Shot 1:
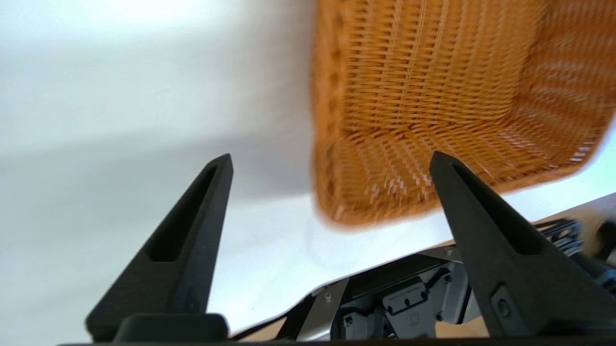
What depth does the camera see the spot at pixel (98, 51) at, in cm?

18.7

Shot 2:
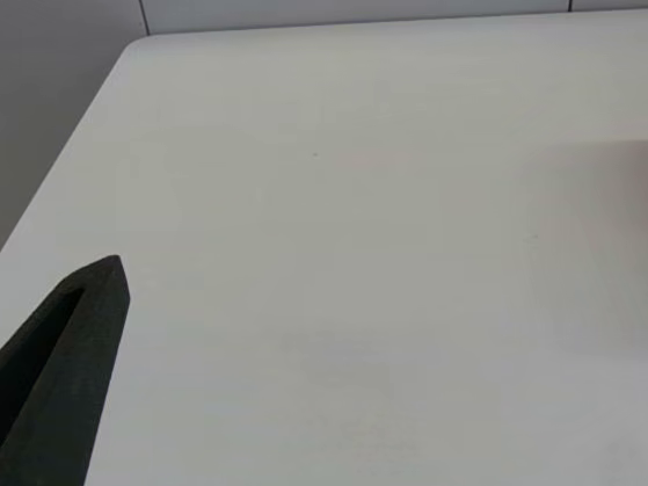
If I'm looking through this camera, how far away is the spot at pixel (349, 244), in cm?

45.6

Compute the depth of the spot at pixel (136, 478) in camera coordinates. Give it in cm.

33.1

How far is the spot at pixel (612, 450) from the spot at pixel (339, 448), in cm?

12.2

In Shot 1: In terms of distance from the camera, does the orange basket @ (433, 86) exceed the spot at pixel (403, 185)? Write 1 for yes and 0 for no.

1

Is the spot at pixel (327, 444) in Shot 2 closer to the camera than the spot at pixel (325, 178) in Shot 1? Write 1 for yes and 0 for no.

0

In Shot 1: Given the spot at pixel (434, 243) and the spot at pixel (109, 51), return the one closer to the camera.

spot at pixel (109, 51)

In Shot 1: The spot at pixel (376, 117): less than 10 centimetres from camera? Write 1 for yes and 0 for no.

0

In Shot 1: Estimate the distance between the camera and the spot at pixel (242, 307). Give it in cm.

32.0

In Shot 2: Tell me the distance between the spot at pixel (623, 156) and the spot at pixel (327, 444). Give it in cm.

30.9

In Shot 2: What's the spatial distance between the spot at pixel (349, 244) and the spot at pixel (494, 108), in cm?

19.7

